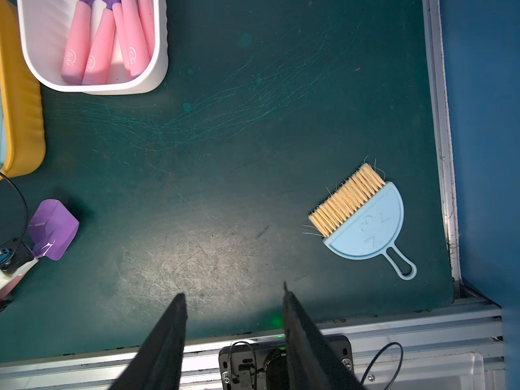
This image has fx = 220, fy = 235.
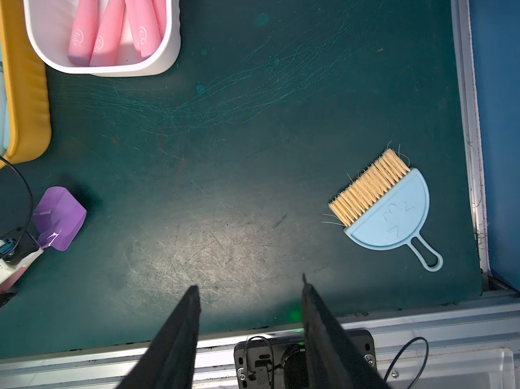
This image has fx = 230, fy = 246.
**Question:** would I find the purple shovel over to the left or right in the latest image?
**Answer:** left

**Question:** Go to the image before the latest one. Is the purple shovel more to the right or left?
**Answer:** left

